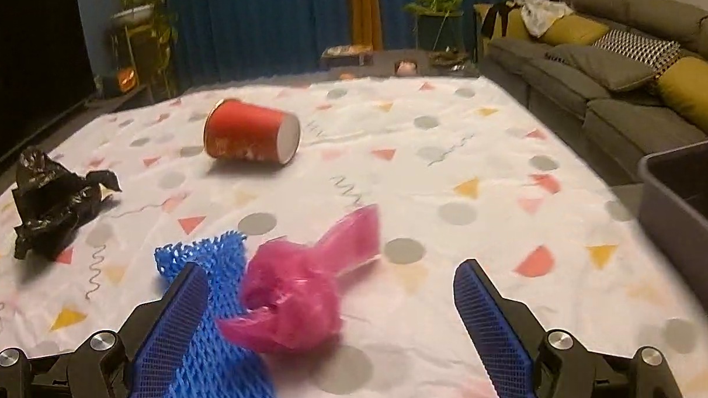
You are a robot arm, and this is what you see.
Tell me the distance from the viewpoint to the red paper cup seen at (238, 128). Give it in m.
0.345 metres or so.
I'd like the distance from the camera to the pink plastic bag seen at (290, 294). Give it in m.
I'd say 0.160 metres.
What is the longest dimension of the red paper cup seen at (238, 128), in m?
Looks like 0.098 metres.
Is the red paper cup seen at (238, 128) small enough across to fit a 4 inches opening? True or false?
True
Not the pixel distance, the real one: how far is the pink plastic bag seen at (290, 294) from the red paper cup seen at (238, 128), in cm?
Somewhere around 22.2 centimetres.
